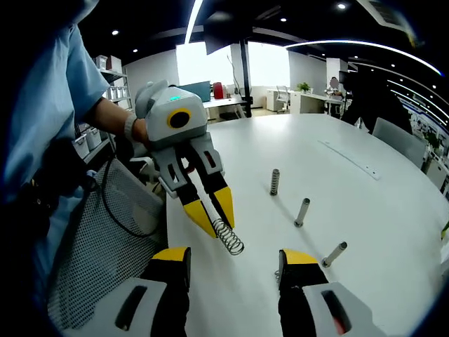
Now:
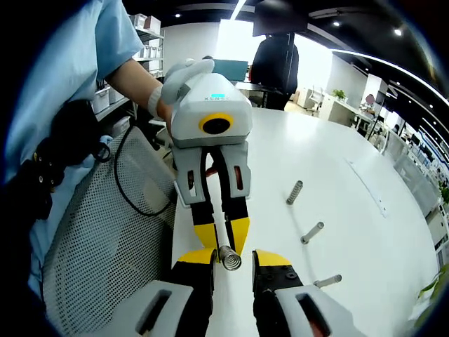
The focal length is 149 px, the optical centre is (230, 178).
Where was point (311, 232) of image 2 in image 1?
[300, 212]
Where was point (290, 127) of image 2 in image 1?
[260, 129]
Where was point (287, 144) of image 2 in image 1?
[260, 145]
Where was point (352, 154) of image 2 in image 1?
[327, 135]
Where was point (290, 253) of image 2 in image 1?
[289, 241]
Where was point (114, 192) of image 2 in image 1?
[105, 219]
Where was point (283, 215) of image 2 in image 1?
[271, 206]
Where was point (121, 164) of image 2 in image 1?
[108, 193]
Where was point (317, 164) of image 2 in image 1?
[293, 153]
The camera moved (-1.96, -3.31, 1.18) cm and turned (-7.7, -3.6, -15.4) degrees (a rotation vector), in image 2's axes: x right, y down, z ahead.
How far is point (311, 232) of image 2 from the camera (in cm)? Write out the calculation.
Match in image 1: (300, 212)
Lens distortion: too large to triangulate
Depth ~ 20.7 cm
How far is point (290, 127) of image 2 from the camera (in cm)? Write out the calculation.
Match in image 1: (260, 129)
Lens distortion: too large to triangulate
Depth ~ 59.3 cm
